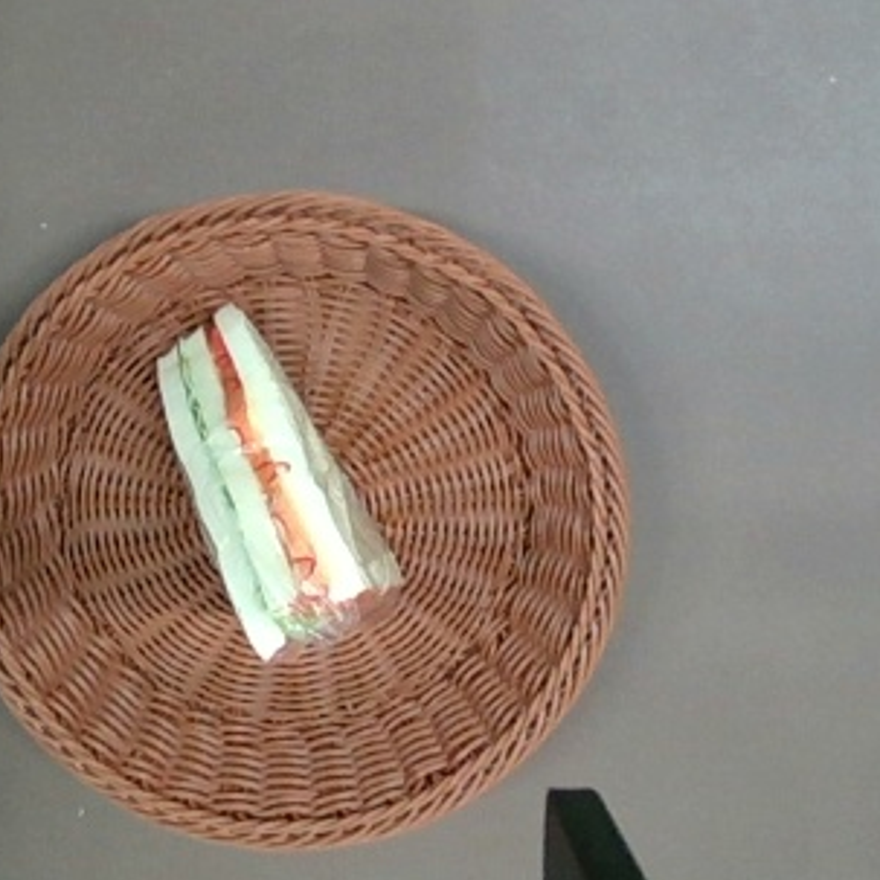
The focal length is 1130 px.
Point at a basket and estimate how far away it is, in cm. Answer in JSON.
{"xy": [463, 410], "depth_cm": 52.3}
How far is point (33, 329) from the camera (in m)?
0.470
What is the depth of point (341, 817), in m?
0.513
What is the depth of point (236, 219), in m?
0.467
